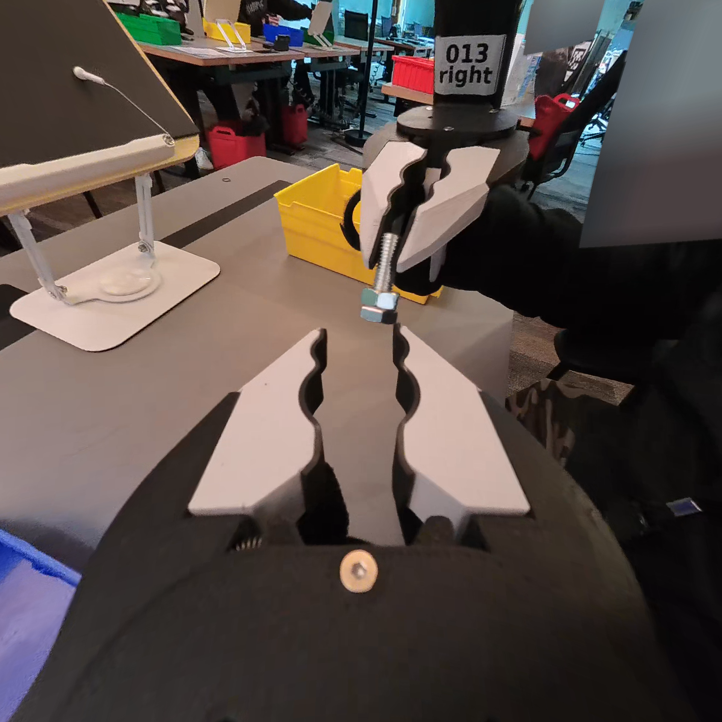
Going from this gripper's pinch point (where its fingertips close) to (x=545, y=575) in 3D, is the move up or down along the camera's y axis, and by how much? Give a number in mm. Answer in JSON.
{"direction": "down", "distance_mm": 52}

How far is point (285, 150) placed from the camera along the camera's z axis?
3.05 m

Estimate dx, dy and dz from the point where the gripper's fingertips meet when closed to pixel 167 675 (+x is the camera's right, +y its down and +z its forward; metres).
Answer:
(-0.025, 0.056, -0.112)

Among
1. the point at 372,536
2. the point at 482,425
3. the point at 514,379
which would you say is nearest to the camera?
the point at 482,425

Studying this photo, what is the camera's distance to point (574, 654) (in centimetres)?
4.1

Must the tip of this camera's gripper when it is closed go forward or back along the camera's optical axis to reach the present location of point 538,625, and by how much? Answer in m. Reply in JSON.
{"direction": "back", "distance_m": 0.108}

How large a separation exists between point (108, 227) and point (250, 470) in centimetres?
69.1

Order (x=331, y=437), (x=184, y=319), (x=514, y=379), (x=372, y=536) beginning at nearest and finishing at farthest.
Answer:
(x=372, y=536)
(x=331, y=437)
(x=184, y=319)
(x=514, y=379)

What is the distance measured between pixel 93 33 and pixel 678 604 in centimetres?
73.2

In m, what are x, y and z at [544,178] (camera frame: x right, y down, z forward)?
(1.286, -1.280, 2.124)

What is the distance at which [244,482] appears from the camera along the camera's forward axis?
6.7 centimetres

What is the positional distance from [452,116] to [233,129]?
3.03 meters

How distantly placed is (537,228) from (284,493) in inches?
12.81

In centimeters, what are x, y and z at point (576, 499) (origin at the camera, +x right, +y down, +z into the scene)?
(4.5, 2.9, 6.4)

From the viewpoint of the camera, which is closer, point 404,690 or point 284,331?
point 404,690

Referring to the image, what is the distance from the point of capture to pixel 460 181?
0.474 feet

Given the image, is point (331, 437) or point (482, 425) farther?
point (331, 437)

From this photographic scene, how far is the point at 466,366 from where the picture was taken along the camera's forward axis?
1.393ft

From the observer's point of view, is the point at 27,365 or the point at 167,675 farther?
the point at 27,365

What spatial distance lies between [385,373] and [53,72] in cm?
47.2

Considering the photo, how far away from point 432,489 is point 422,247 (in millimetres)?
99

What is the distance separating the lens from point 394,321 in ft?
0.44

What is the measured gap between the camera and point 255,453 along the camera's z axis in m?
0.07

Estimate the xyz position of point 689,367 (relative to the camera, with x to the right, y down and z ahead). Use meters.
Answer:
(0.259, 0.005, 0.239)

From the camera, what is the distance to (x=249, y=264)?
52.1 centimetres

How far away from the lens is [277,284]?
495 millimetres

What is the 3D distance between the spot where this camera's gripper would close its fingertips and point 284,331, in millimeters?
297
